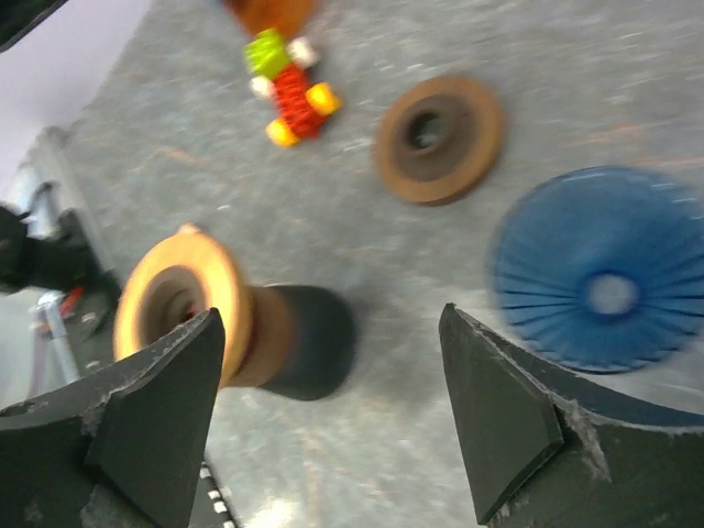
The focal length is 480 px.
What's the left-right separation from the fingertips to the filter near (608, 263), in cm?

Looks like 16 cm right.

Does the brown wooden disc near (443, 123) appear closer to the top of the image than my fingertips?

Yes.

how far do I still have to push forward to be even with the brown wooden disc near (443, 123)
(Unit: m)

Still 0.22 m.

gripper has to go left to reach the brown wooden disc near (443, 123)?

No.

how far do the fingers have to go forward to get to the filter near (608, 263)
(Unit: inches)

About 4 in, forward only.

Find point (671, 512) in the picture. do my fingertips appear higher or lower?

The fingertips are higher in the picture.

